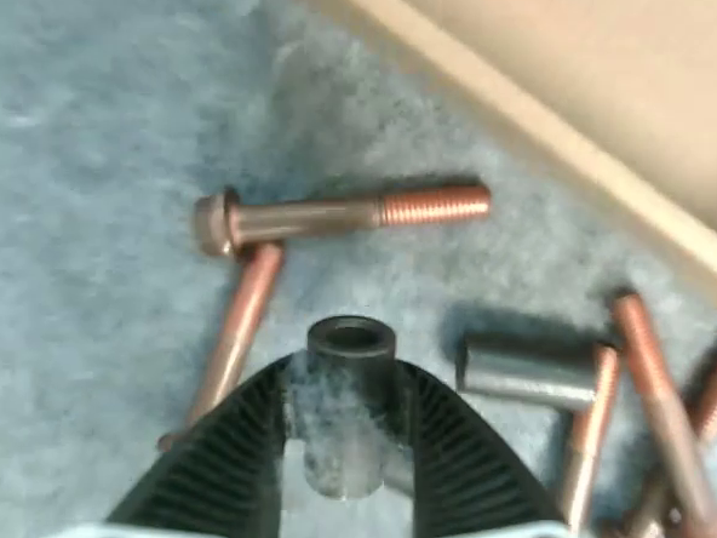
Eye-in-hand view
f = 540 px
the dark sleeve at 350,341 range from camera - 11.9 cm
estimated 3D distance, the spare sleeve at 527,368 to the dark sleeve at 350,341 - 5.2 cm
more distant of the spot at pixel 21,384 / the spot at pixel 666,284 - The spot at pixel 21,384
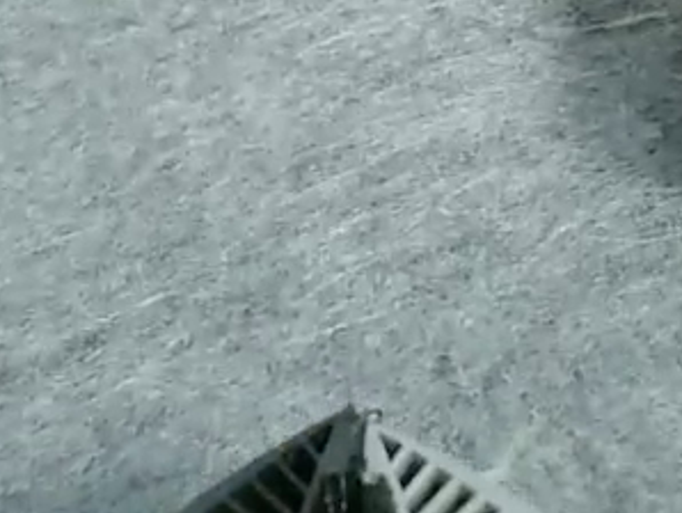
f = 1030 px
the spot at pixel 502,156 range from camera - 22.4 cm
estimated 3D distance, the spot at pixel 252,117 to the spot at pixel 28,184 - 5.4 cm
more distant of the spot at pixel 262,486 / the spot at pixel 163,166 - The spot at pixel 163,166
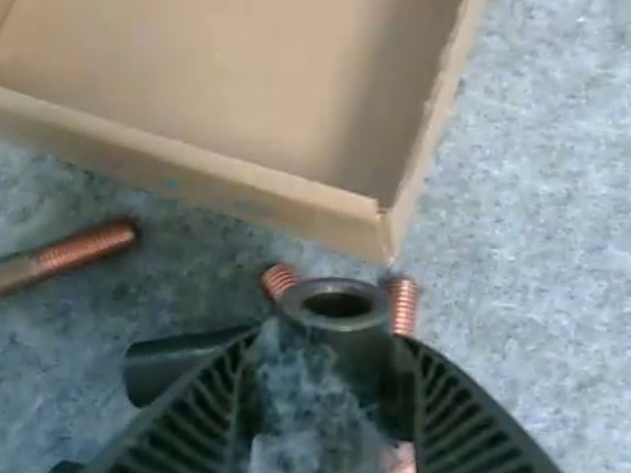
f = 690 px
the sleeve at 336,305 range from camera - 12.2 cm
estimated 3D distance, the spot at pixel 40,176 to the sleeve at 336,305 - 13.9 cm
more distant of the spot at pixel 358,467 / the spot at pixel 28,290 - The spot at pixel 28,290
